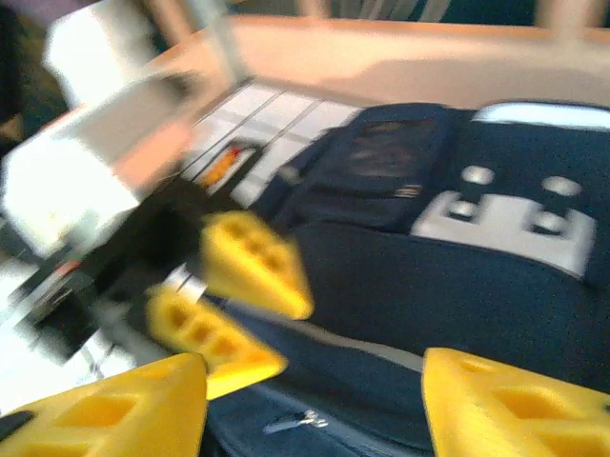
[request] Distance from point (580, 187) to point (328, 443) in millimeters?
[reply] 250 millimeters
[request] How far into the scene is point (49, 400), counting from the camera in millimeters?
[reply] 69 millimeters
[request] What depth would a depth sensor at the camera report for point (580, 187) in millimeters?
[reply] 272 millimeters
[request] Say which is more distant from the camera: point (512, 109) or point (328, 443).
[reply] Point (512, 109)
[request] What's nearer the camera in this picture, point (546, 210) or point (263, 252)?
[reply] Point (263, 252)
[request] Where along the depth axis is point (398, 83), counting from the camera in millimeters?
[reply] 551 millimeters
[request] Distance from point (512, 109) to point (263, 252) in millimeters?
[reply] 295 millimeters
